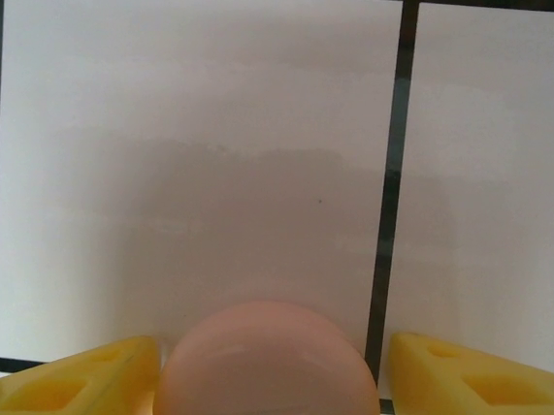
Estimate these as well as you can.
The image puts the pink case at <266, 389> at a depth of 2.9 inches.
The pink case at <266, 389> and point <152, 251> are 1.7 inches apart.
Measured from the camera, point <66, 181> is 3.7 inches away.
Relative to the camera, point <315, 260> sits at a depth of 3.7 inches.
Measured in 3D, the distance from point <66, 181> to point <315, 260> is 2.5 inches.
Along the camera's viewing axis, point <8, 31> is 3.6 inches out.
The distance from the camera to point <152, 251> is 3.7 inches.
